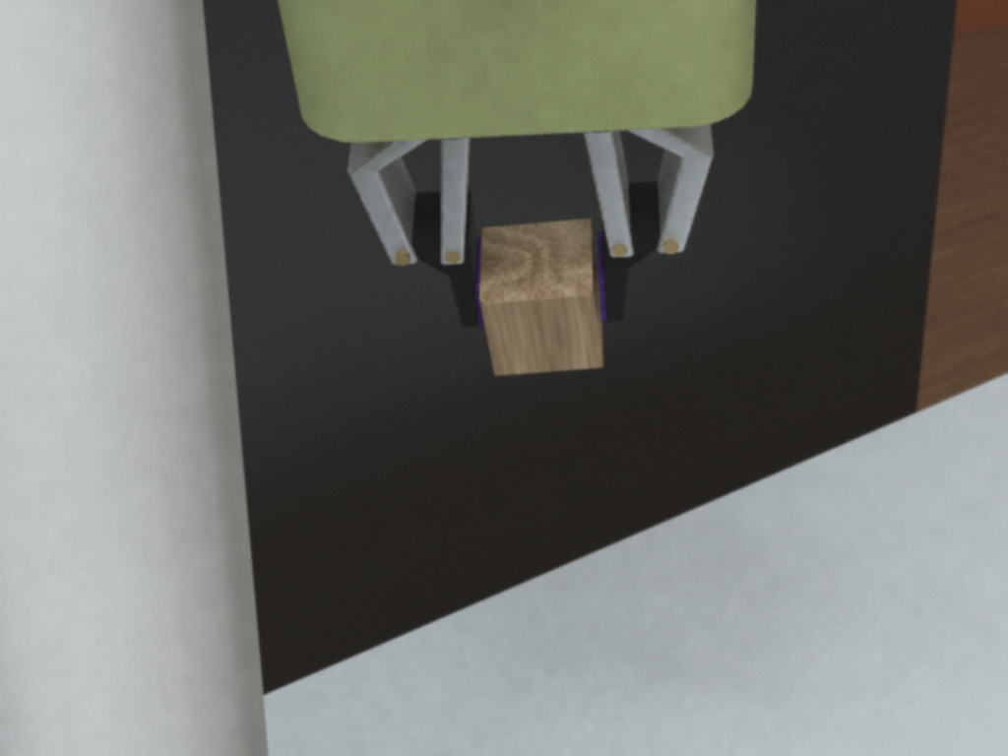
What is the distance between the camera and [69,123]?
20.3cm

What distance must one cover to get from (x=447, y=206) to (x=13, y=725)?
10.36 inches

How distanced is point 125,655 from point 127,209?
2.57 inches

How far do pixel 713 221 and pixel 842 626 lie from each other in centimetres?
27.1

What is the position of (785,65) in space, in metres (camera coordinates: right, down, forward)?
(0.158, -0.175, 0.931)

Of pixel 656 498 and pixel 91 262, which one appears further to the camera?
pixel 656 498

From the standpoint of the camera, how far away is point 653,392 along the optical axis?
3.195 ft

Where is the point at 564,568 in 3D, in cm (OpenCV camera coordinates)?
(3.0, 9.4, 82.2)

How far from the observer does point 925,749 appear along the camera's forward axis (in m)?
0.700

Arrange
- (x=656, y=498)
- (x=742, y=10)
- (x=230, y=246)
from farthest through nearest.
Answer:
1. (x=656, y=498)
2. (x=230, y=246)
3. (x=742, y=10)

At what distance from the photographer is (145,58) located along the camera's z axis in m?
0.206

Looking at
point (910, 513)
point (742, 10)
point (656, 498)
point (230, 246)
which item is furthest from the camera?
point (656, 498)

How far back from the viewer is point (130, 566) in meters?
0.229

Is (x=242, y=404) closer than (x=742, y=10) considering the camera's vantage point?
No

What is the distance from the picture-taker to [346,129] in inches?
17.62

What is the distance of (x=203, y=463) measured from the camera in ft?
0.759

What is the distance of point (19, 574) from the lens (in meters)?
0.228

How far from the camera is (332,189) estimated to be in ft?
2.601

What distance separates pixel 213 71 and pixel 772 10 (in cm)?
33.3

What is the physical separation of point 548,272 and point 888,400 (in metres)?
0.647

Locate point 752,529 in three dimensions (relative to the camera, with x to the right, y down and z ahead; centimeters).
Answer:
(12.7, 7.7, 84.6)

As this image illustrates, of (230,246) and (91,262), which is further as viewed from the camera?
(230,246)

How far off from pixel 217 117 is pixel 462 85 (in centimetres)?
33.2
